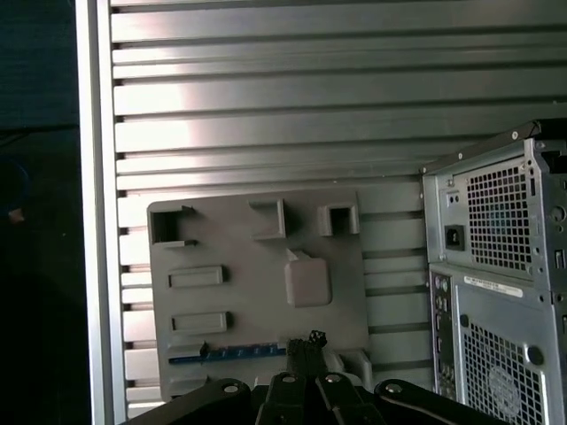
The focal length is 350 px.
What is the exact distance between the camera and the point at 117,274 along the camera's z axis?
0.365 meters

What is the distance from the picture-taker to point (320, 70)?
0.376 metres

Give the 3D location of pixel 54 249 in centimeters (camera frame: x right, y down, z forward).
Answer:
(-77.5, 10.9, 118.3)

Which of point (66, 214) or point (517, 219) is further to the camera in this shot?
point (66, 214)

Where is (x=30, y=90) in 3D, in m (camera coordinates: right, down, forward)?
(-0.879, -0.442, 1.212)

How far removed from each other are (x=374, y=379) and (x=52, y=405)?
126.8 centimetres

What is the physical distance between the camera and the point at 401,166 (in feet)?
1.231

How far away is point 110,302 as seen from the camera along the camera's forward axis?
1.193ft

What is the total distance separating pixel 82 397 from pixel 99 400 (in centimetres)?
102.6

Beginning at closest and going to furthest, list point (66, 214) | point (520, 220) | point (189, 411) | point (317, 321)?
1. point (189, 411)
2. point (520, 220)
3. point (317, 321)
4. point (66, 214)

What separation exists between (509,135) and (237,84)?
0.856 feet

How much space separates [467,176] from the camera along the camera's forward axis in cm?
30.6

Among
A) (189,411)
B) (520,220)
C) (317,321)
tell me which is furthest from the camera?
(317,321)

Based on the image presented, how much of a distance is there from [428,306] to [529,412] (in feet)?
0.483

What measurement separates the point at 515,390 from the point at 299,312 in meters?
0.189

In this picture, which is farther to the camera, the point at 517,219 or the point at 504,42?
the point at 504,42

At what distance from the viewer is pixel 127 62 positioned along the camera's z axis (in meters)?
0.374

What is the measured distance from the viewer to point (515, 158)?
0.803 feet

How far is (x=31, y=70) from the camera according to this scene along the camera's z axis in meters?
1.216

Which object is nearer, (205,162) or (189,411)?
(189,411)

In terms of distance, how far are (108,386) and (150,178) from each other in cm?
22.1

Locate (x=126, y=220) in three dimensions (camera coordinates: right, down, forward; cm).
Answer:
(-16.4, 0.4, 36.8)

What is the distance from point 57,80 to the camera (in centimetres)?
121.3
